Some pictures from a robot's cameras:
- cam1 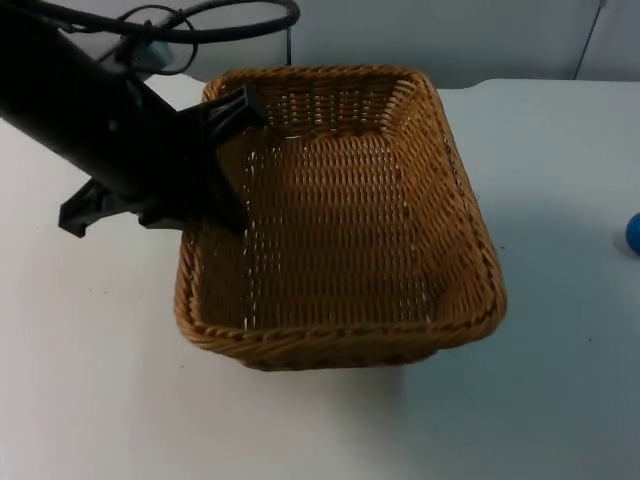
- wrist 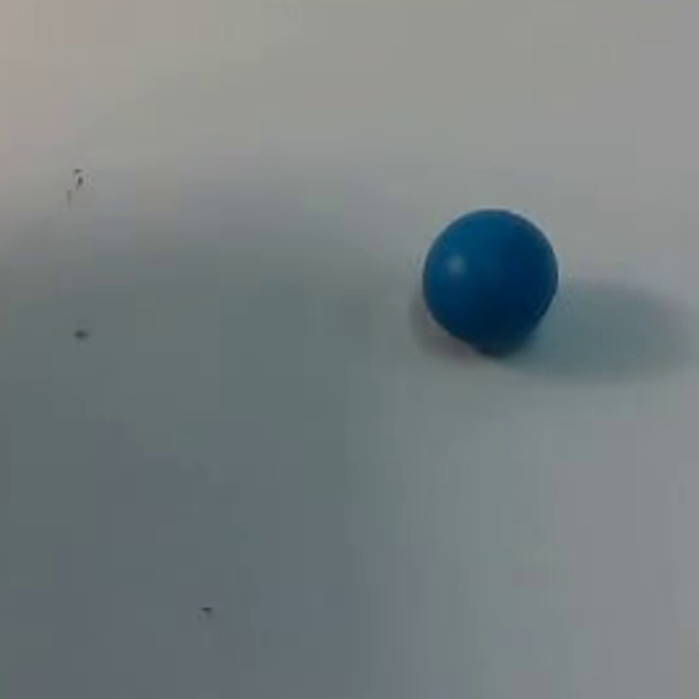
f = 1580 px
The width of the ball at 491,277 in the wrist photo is 44 mm.
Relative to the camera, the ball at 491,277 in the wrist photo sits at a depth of 495 mm.
